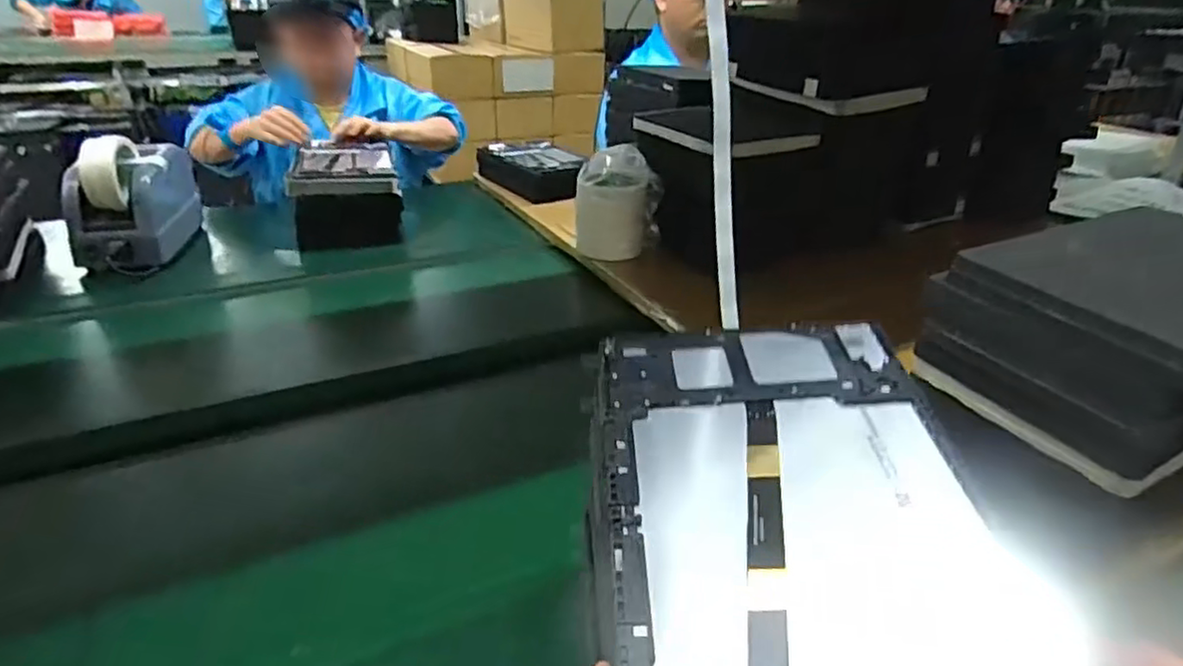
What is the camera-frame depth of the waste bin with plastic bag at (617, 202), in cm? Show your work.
Edge pixels: (618, 144), (618, 261)
Real size across the view ≈ 16.3 cm
Size in pixels = 261 - 144 = 117 px
Focal length ≈ 670 px
Depth = focal length × real size / size in pixels = 670 × 16.3 / 117 = 93.3 cm
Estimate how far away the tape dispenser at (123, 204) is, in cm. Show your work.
Edge pixels: (61, 206), (203, 206)
Real size across the view ≈ 20.2 cm
Size in pixels = 203 - 61 = 142 px
Depth = focal length × real size / size in pixels = 670 × 20.2 / 142 = 95.3 cm
